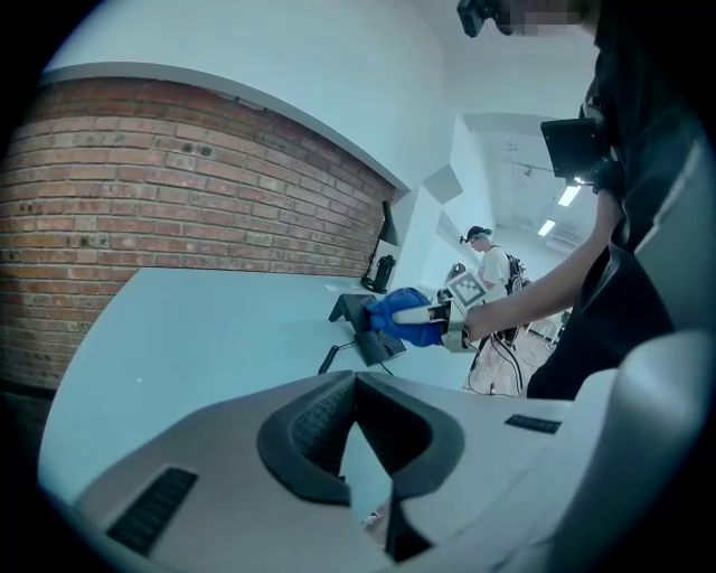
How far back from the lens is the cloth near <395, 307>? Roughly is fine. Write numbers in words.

thirty-four centimetres

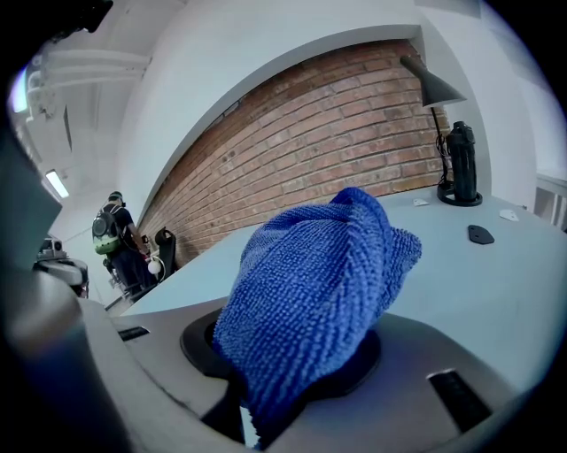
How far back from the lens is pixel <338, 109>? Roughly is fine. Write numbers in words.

forty-two centimetres

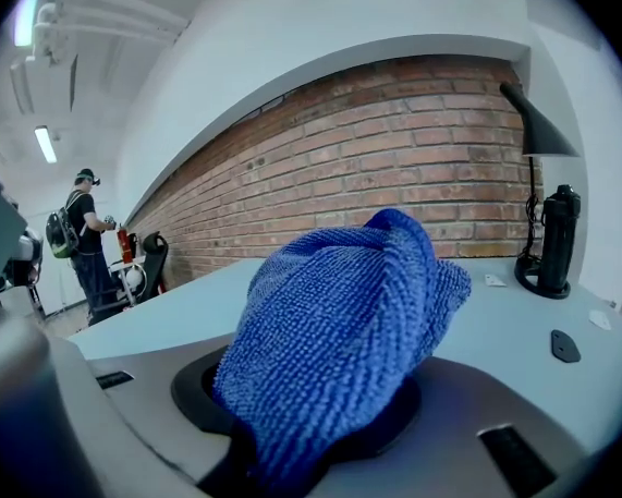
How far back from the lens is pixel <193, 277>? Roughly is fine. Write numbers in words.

one hundred twenty centimetres

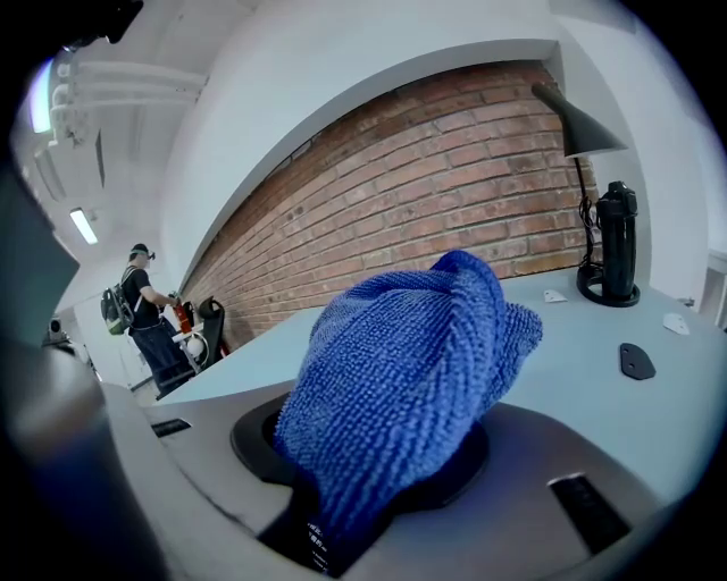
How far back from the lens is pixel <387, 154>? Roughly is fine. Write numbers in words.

forty-six centimetres

